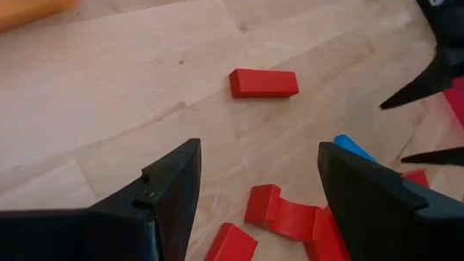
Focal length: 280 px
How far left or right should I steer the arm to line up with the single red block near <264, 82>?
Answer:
Right: 0.018 m
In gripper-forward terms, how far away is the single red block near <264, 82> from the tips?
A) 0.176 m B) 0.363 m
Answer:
A
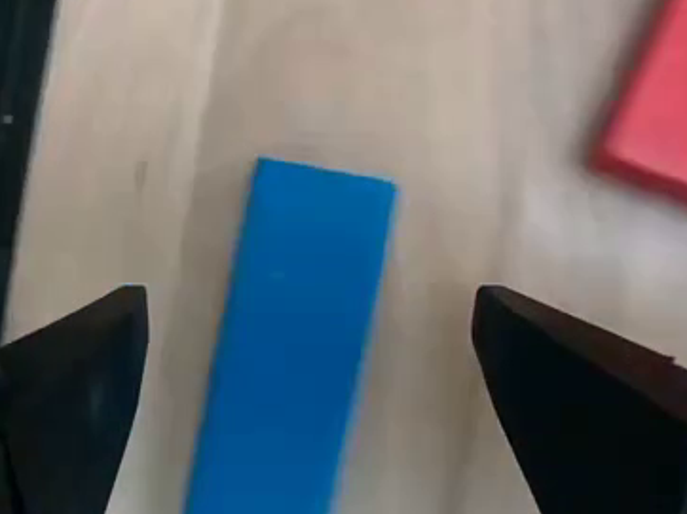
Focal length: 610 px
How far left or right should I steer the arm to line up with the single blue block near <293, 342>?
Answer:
Left: 0.004 m
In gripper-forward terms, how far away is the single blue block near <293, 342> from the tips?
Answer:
0.005 m
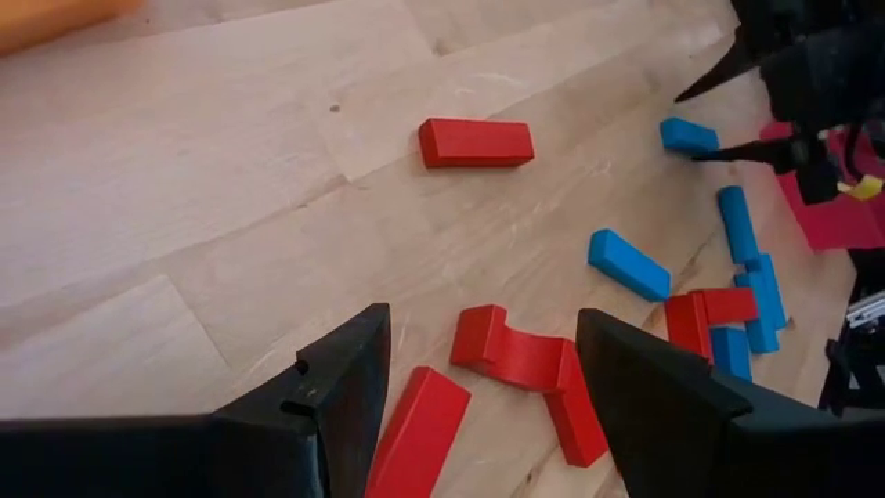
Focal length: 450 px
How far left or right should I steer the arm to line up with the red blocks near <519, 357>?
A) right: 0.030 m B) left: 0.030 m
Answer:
A
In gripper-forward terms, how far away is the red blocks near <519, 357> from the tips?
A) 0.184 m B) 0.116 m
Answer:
B
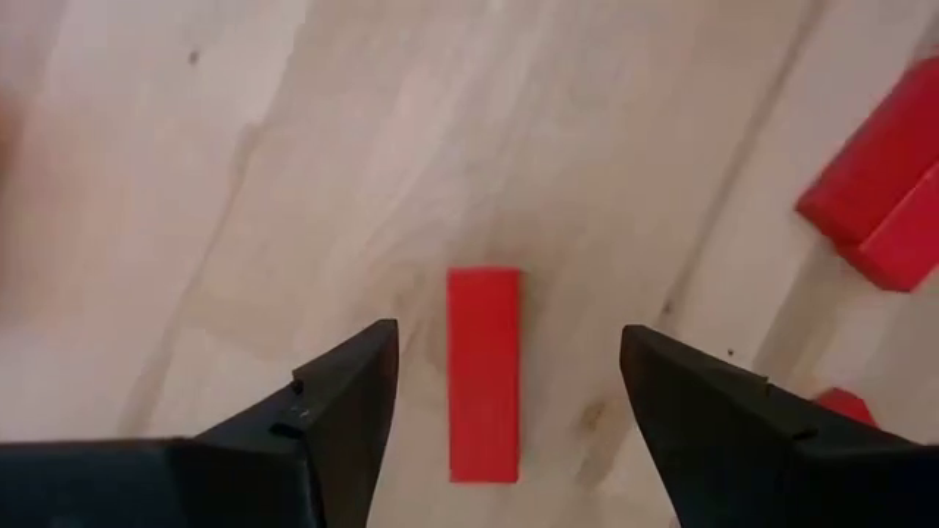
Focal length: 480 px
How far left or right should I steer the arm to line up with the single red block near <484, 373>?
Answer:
Left: 0.006 m
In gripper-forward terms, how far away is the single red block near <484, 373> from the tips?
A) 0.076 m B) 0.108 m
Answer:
A
